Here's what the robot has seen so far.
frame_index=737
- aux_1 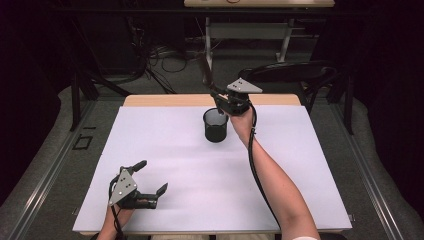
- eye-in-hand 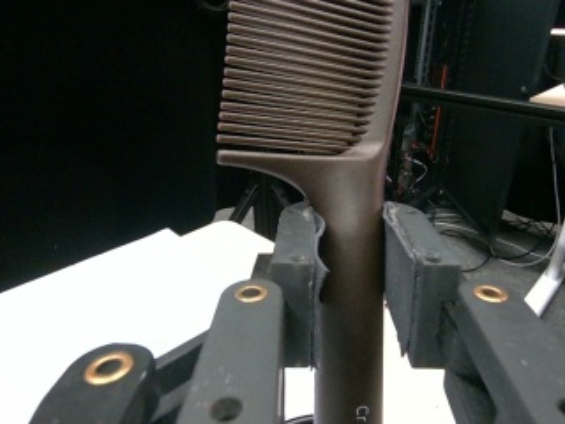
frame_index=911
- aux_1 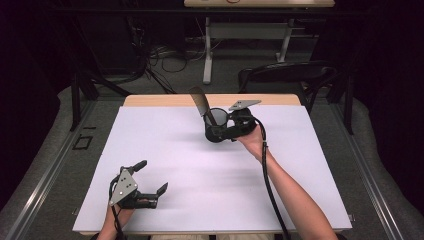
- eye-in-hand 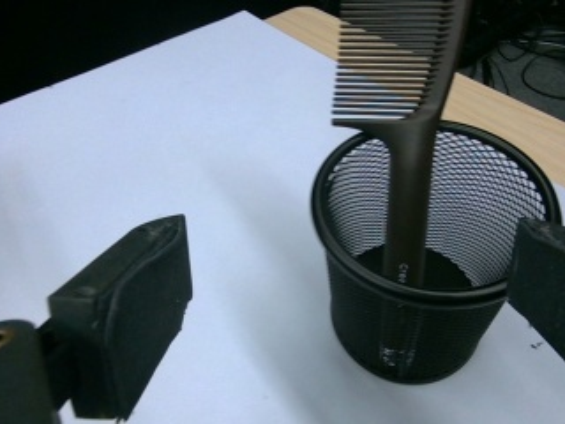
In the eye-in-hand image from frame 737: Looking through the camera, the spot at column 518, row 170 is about 5.3 ft away.
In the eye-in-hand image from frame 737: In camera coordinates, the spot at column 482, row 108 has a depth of 2.7 ft.
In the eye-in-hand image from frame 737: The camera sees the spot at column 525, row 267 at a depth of 4.8 ft.
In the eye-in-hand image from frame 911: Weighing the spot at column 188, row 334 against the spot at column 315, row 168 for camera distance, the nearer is the spot at column 188, row 334.
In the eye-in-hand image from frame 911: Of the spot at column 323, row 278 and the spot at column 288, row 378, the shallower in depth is the spot at column 288, row 378.
